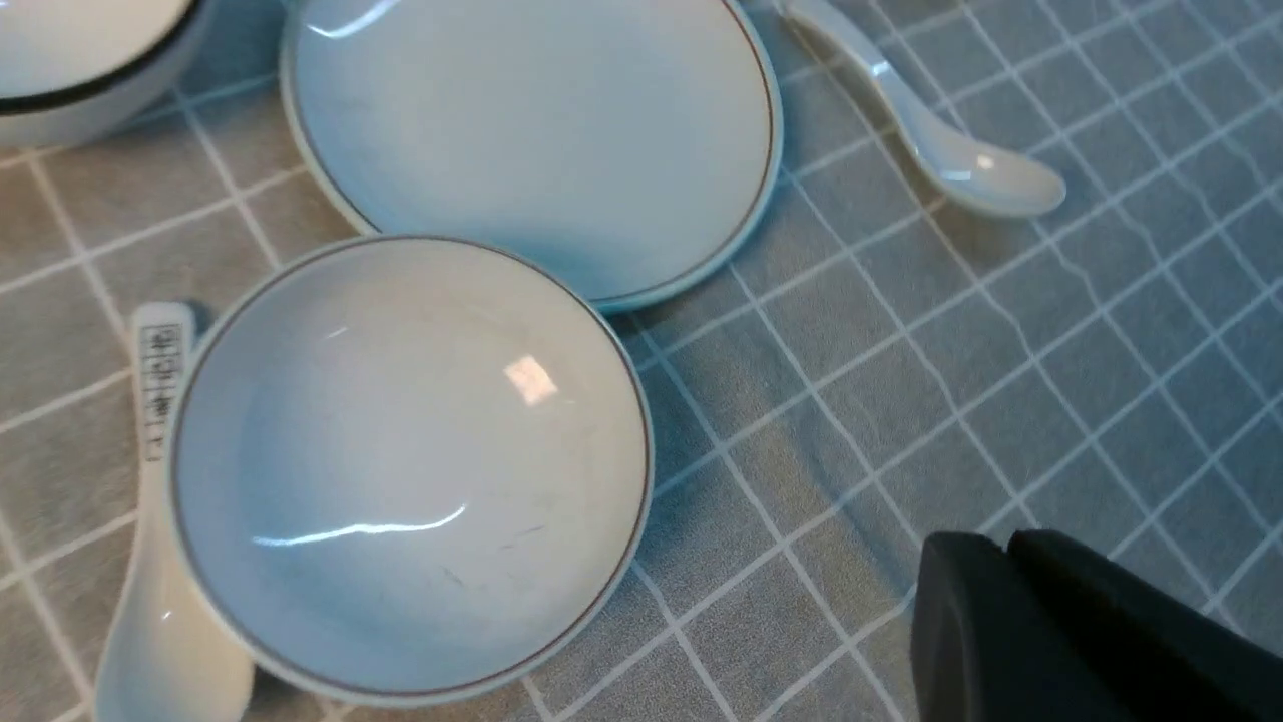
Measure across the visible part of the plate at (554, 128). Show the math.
True size ≈ 17.6 cm
Edge pixels: (304, 155), (780, 155)
Size in pixels = 780 - 304 = 476 px
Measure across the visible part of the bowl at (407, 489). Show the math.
True size ≈ 14.1 cm
Edge pixels: (172, 450), (650, 493)
Size in pixels = sqrt((650 - 172)^2 + (493 - 450)^2) = 480 px
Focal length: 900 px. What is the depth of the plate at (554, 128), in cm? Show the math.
Distance = focal length * true size / size in pixels = 900 * 17.6 / 476 = 33.3 cm
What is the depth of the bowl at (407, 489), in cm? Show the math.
Distance = focal length * true size / size in pixels = 900 * 14.1 / 480 = 26.4 cm
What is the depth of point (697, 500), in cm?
31.5
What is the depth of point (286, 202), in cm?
30.8
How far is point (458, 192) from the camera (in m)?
0.32
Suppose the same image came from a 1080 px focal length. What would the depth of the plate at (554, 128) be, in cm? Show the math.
Distance = focal length * true size / size in pixels = 1080 * 17.6 / 476 = 39.9 cm
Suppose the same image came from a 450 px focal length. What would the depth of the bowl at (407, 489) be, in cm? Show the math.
Distance = focal length * true size / size in pixels = 450 * 14.1 / 480 = 13.2 cm
